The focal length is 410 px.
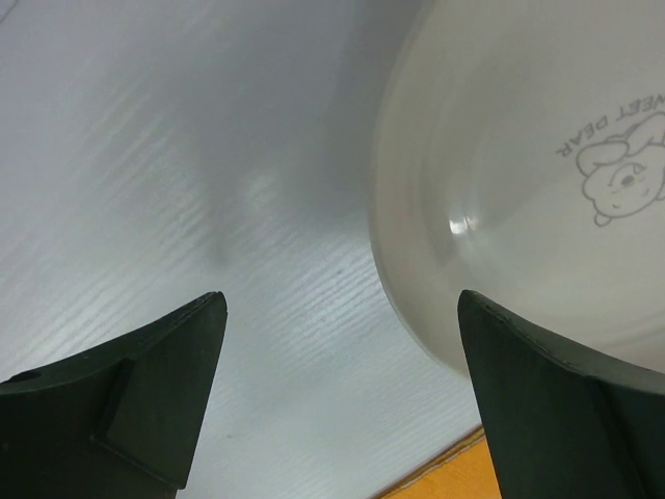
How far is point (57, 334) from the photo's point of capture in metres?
0.172

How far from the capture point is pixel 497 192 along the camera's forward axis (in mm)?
153

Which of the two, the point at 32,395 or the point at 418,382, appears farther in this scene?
the point at 418,382

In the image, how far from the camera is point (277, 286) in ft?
0.548

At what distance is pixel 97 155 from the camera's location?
141 mm

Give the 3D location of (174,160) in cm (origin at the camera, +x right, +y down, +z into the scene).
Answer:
(-5.8, -3.2, 14.3)

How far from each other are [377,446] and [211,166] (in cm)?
16.3

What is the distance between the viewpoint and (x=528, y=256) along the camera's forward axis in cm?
16.6

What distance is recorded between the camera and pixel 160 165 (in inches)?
5.64

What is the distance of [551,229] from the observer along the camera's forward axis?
0.527 ft

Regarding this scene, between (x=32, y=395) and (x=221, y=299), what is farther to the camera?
(x=221, y=299)

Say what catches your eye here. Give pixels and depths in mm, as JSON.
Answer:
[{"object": "plate", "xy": [520, 187], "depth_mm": 152}]

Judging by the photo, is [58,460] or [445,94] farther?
[445,94]

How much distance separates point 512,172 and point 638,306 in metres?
0.093

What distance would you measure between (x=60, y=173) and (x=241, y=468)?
0.551 feet

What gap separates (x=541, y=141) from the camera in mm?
145

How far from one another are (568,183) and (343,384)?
5.07 inches

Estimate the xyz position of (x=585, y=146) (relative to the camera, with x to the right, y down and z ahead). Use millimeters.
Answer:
(90, -38, 146)
